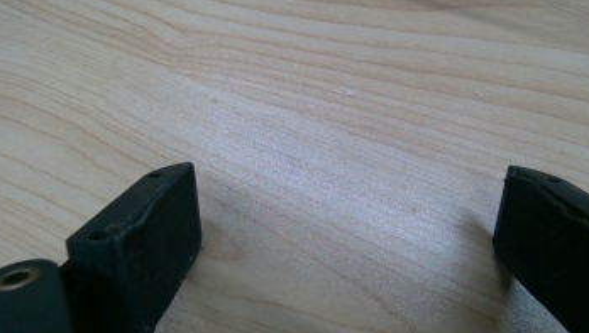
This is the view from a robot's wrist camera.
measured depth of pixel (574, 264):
6 centimetres
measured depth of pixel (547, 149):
11 centimetres
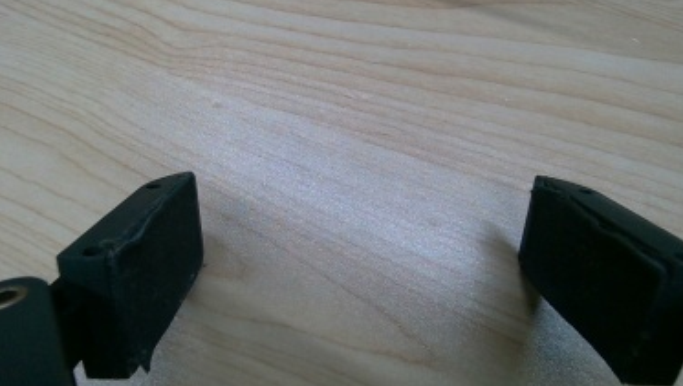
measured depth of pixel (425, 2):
14 centimetres
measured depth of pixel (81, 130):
12 centimetres
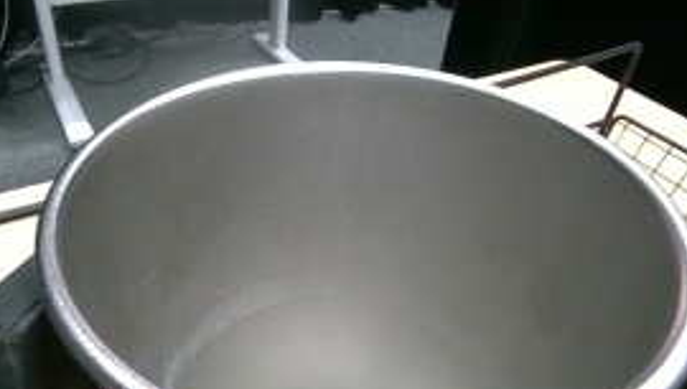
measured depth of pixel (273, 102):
10 centimetres
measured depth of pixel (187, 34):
200 centimetres
